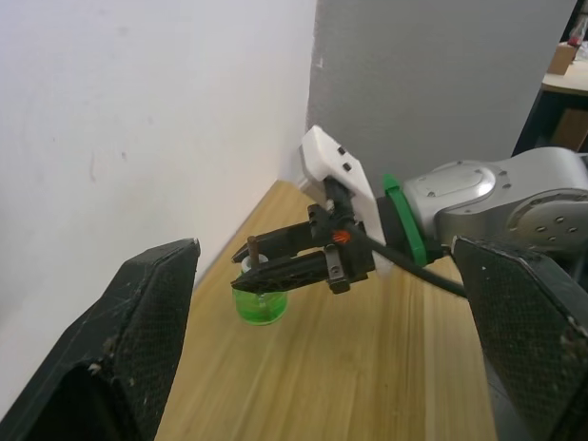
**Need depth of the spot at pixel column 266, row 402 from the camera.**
It's 301mm away.

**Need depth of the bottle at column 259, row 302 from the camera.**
It's 348mm away.

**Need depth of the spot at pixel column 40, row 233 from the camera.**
It's 211mm away.

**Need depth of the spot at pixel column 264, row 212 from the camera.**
It's 544mm away.

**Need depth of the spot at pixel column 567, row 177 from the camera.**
It's 225mm away.

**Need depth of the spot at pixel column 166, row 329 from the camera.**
It's 77mm away.

